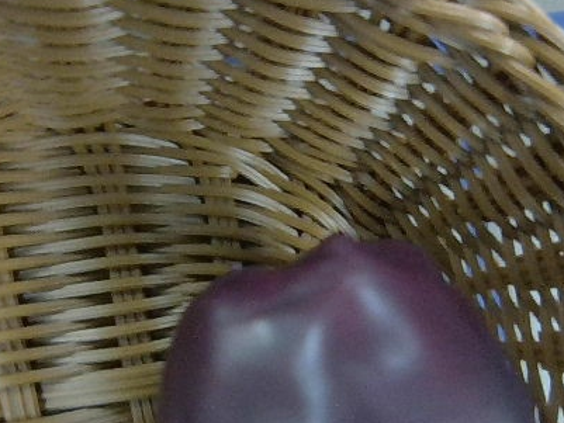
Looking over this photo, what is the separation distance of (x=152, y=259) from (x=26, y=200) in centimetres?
3.5

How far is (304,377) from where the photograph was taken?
12.3 centimetres

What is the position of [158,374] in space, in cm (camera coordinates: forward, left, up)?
(17.2, 3.3, -4.4)

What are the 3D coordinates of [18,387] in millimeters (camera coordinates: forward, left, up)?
(163, 67, -45)

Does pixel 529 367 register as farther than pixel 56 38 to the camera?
Yes

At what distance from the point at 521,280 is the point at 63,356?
0.121 metres

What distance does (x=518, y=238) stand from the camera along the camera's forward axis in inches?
6.53

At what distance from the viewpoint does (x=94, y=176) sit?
0.172 metres

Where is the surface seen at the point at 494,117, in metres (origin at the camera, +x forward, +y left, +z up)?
(0.149, -0.048, 0.021)

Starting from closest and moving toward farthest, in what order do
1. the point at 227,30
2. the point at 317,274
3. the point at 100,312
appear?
the point at 317,274 < the point at 227,30 < the point at 100,312

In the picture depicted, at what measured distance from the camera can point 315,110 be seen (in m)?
0.168

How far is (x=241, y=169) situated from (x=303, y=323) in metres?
0.069

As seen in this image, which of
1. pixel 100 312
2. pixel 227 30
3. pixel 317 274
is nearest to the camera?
pixel 317 274

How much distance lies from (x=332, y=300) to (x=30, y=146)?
9.4 centimetres

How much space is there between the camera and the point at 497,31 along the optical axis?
13.2 centimetres

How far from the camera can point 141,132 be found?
0.176 metres

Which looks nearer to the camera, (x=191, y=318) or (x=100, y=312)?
(x=191, y=318)

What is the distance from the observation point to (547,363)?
171 mm

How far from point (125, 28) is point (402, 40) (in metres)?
0.061

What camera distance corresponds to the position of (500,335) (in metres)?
0.181

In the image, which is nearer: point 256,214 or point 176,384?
point 176,384

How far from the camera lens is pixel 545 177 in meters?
0.150

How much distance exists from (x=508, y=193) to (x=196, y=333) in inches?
3.32
